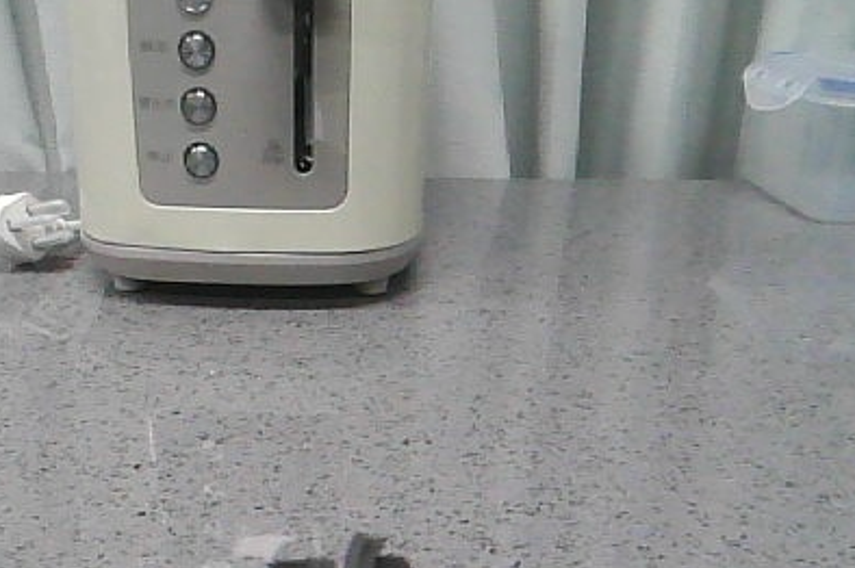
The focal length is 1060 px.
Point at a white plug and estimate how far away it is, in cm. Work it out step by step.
Pixel: (22, 226)
Edge pixels: (26, 194), (26, 261)
Size in pixels = 261 - 194 = 67 px
Physical size ≈ 3.1 cm
Distance = focal length * physical size / size in pixels = 1060 * 3.1 / 67 = 49.0 cm
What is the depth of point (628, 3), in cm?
66.3
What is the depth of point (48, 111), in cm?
66.7
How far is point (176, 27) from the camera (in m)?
0.399
